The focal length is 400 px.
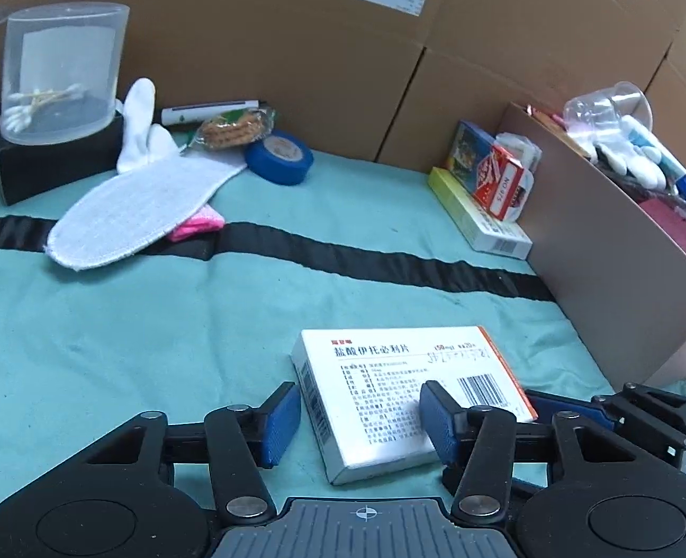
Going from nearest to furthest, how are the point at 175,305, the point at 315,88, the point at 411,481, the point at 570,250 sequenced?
the point at 411,481
the point at 175,305
the point at 570,250
the point at 315,88

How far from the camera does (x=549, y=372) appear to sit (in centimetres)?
23.9

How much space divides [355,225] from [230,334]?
0.147m

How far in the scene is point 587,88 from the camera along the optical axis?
1.224ft

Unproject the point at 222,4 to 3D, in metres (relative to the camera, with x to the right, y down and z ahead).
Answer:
(-0.102, -0.225, 0.256)

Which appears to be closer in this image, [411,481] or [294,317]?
[411,481]

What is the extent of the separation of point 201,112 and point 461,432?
324 mm

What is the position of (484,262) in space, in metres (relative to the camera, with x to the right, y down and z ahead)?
(0.121, -0.015, 0.325)

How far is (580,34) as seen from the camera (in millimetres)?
318

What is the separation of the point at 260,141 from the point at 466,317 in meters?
0.211

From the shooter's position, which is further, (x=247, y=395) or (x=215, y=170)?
(x=215, y=170)

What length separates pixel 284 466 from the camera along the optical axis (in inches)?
5.68

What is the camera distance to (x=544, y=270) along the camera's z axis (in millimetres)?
335

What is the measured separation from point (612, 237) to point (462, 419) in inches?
9.82

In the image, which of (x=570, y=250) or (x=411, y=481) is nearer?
(x=411, y=481)

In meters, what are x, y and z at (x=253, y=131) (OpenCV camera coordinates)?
(-0.070, -0.115, 0.289)

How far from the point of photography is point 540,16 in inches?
11.88

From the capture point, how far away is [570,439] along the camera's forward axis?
72mm

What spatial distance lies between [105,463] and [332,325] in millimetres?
151

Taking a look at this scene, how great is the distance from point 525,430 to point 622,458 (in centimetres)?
3.3

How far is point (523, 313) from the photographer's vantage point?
0.284m

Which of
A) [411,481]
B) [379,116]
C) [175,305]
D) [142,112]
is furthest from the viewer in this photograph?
[379,116]

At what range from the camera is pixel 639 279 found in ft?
0.772
